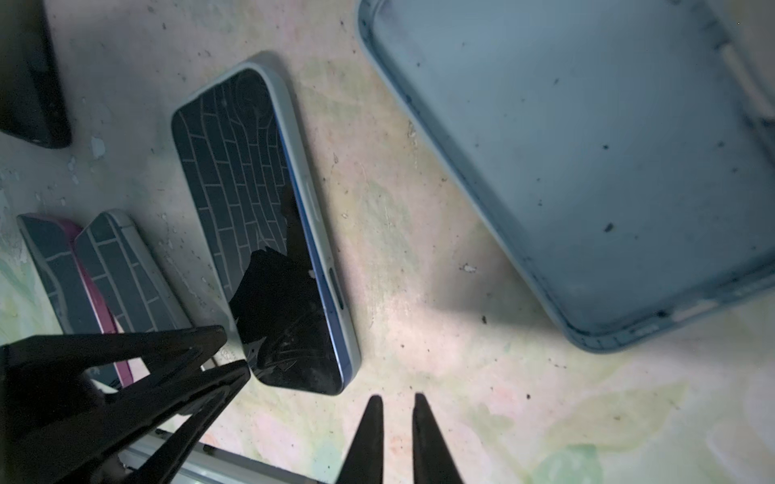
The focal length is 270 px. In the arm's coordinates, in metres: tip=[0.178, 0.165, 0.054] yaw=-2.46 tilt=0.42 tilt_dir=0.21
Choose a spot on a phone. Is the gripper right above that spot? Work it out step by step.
Phone: pixel (235, 128)
Spot straight below the gripper: (423, 338)
Gap right in the image ≈ -0.091 m
Gap up in the image ≈ 0.092 m
Image right, in the arm's axes = (cos(yaw), sin(yaw)) = (cos(-2.46), sin(-2.46)) = (-0.777, -0.630)
Image up, in the arm's axes = (-sin(yaw), cos(yaw)) = (0.630, -0.777)
Move = gap right · image right + gap up · image up = -0.091 · (-0.777, -0.630) + 0.092 · (0.630, -0.777) = (0.129, -0.014) m
New position = tip + move = (0.178, 0.165) + (0.129, -0.014) = (0.307, 0.151) m
Length of the move = √(0.129² + (-0.014)²) = 0.130 m
Lined up (within 0.02 m)? 0.130 ≥ 0.02, so no
